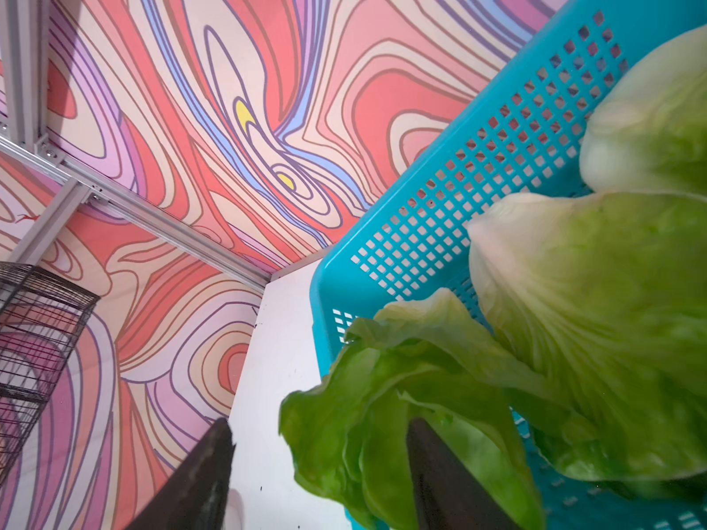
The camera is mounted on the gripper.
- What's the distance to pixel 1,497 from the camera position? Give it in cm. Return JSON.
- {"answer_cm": 32.4}
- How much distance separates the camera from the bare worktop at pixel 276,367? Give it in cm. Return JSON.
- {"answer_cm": 47.8}
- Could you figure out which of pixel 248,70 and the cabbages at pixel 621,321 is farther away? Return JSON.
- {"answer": "pixel 248,70"}
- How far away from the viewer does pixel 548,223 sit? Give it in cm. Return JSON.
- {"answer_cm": 18.0}
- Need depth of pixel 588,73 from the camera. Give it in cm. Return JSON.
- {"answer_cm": 25.6}
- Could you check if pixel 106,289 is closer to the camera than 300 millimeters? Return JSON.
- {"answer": false}
